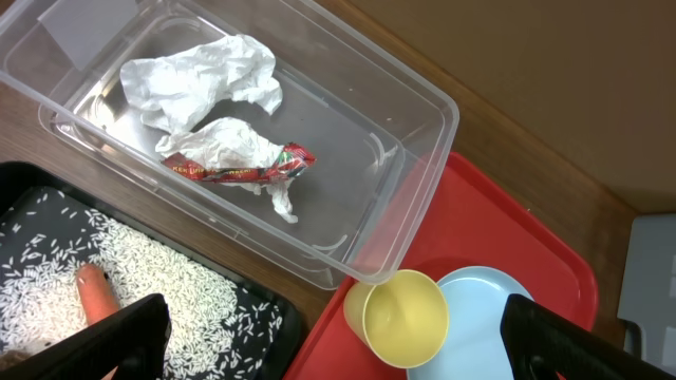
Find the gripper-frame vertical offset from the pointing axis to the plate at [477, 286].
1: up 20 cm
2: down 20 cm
2

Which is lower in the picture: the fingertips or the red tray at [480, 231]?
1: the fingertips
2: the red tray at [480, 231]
1

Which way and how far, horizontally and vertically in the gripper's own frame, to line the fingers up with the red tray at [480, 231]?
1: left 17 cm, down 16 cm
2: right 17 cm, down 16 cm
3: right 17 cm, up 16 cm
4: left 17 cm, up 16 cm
2

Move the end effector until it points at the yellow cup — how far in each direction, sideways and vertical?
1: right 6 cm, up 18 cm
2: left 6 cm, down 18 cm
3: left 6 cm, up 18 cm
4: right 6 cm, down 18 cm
4

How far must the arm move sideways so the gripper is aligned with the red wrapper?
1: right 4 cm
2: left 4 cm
2

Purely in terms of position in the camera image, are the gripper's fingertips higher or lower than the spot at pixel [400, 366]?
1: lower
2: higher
2

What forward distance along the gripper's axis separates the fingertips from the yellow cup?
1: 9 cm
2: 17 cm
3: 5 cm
2

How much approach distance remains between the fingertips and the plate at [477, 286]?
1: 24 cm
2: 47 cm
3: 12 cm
1

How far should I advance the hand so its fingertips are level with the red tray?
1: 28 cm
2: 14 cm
1

